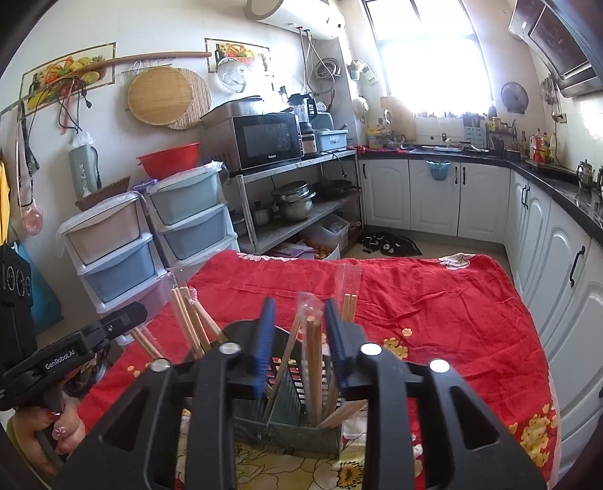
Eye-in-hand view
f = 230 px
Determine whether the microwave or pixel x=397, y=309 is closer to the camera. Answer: pixel x=397, y=309
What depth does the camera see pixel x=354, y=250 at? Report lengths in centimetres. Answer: 182.1 cm
